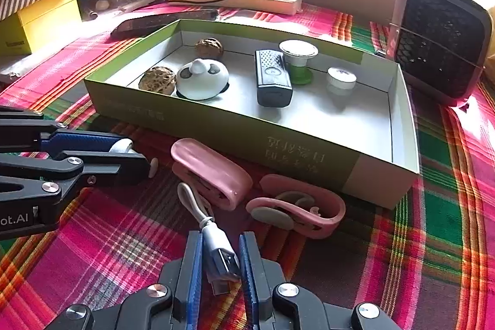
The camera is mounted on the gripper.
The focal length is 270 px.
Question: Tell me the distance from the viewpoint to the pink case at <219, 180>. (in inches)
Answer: 5.3 in

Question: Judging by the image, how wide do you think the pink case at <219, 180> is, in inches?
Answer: 0.9 in

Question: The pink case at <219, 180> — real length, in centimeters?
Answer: 4.7 cm

